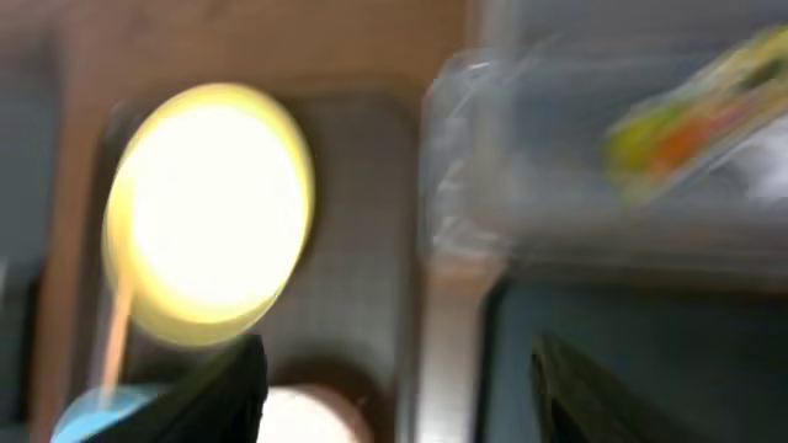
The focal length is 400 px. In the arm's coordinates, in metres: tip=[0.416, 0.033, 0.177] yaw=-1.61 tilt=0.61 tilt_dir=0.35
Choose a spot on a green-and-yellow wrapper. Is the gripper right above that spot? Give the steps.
Green-and-yellow wrapper: pixel (696, 117)
Where the gripper would land: (461, 306)
Gap right in the image ≈ 0.137 m
Gap up in the image ≈ 0.111 m
Image right, in the arm's axes = (cos(yaw), sin(yaw)) = (cos(-1.61), sin(-1.61)) = (-0.039, -0.999)
Image up, in the arm's axes = (-sin(yaw), cos(yaw)) = (0.999, -0.039)
Move = gap right × image right + gap up × image up = 0.137 × (-0.039, -0.999) + 0.111 × (0.999, -0.039) = (0.106, -0.141) m
New position = tip + move = (0.416, 0.033) + (0.106, -0.141) = (0.522, -0.108) m
Distance to move = √(0.106² + (-0.141)²) = 0.176 m
Lined up (within 0.02 m)? 0.176 ≥ 0.02, so no
